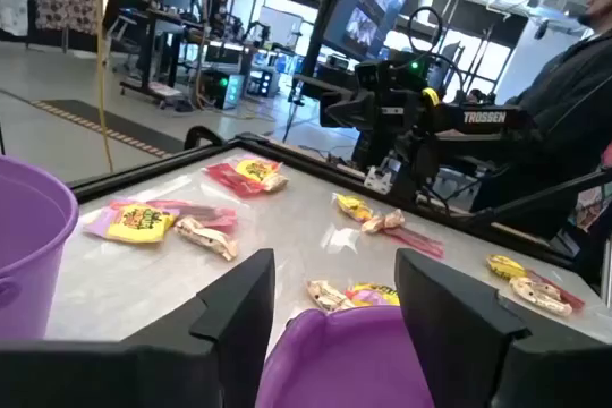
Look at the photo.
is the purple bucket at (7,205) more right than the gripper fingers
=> no
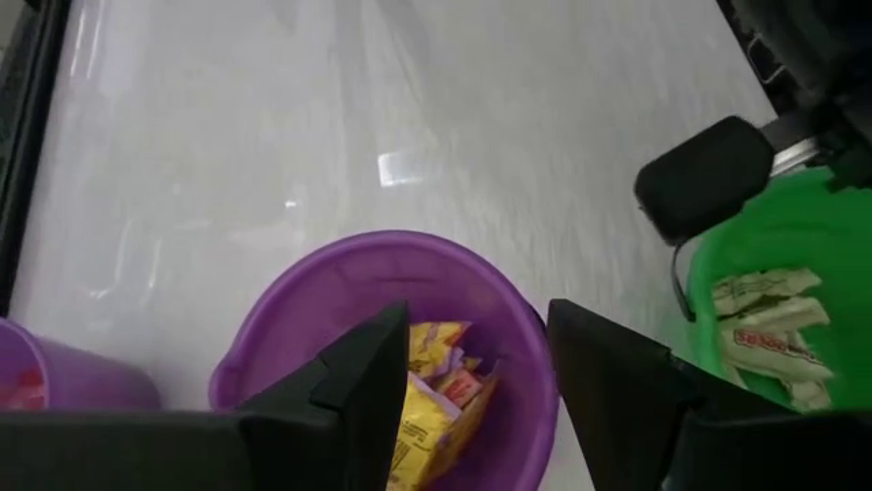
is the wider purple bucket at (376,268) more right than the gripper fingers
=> no
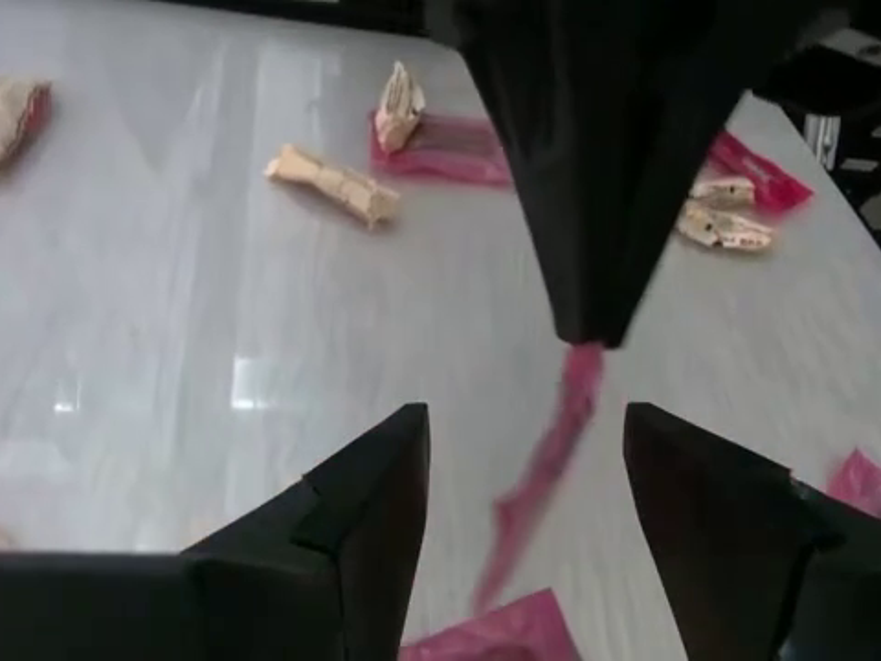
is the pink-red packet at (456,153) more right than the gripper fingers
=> no
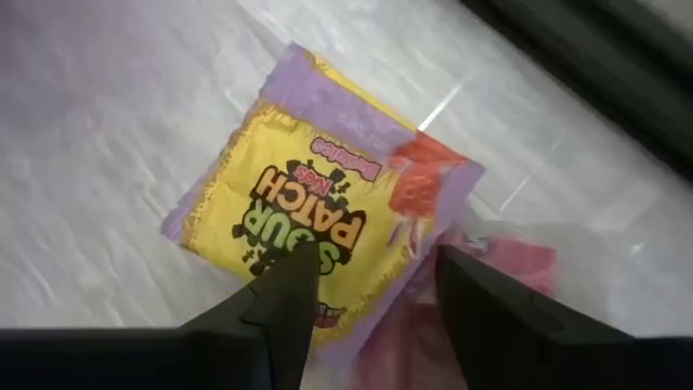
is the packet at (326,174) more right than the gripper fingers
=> no
